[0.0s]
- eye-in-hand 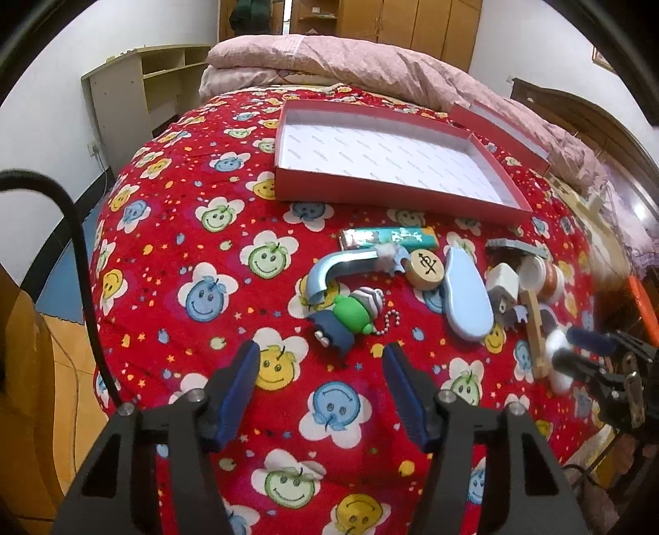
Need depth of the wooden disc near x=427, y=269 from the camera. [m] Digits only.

0.170

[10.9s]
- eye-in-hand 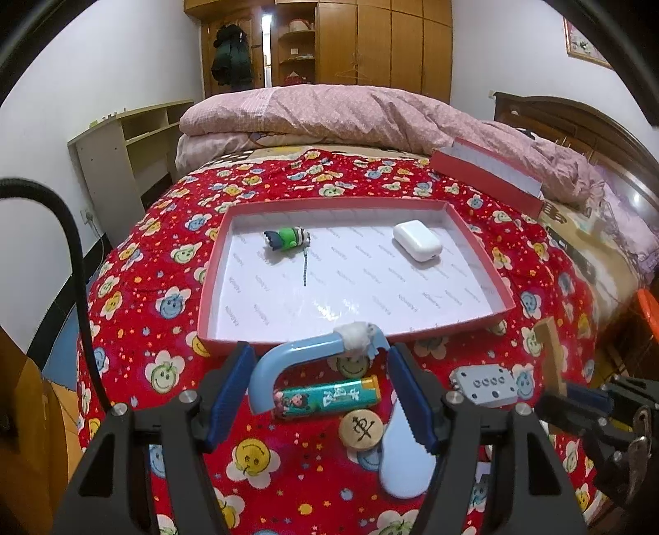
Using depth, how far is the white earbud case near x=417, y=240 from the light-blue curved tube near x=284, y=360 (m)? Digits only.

0.206

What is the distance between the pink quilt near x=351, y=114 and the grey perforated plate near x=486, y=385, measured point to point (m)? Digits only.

0.805

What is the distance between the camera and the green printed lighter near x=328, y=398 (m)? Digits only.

0.165

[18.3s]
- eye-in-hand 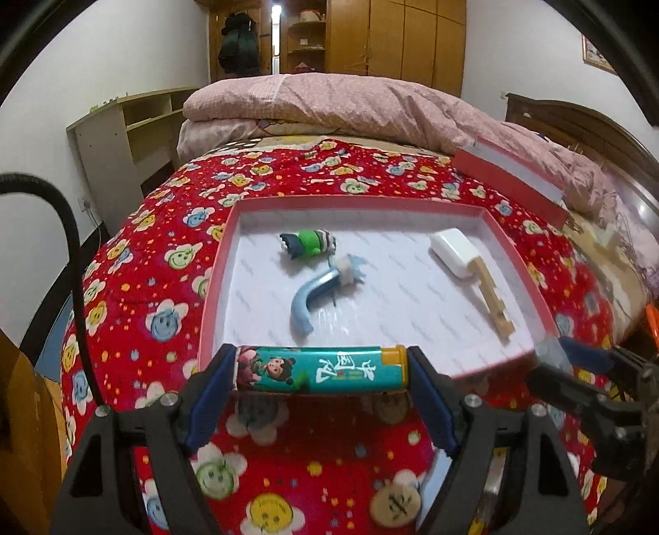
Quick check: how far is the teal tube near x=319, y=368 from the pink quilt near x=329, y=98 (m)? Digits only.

0.780

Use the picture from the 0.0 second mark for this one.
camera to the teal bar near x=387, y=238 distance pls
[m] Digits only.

0.181

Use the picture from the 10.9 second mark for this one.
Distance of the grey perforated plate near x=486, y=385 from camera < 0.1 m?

No

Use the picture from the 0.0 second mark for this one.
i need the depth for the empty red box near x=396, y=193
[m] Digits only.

0.192

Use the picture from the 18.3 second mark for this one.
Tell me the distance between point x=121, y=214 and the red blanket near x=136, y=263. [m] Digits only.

1.269

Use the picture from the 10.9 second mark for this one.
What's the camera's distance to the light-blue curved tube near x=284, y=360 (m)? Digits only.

0.109

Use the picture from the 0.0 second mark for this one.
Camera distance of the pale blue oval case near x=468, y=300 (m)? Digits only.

0.158

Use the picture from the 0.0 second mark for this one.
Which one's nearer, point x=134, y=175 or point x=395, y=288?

point x=395, y=288

